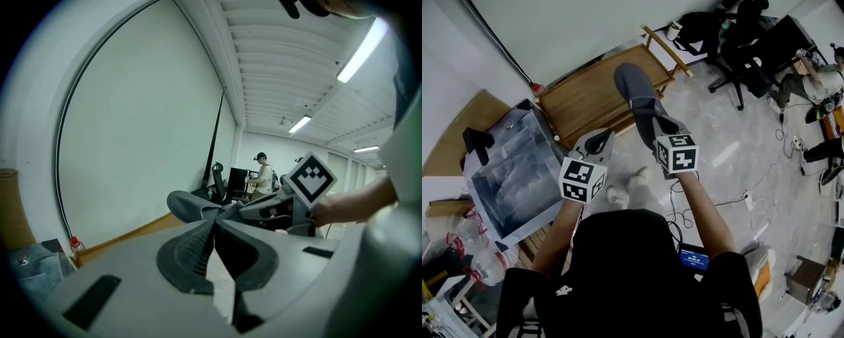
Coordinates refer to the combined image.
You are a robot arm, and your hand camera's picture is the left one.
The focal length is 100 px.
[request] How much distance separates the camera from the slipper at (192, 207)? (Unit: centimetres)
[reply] 24.1 cm
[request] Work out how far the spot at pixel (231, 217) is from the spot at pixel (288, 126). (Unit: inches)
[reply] 166.5 in
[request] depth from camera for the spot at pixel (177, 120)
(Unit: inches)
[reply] 33.0 in
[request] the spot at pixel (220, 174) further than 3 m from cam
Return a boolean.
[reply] false
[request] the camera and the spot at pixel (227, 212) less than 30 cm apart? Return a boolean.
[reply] true
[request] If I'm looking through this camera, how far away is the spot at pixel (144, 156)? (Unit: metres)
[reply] 0.606 m
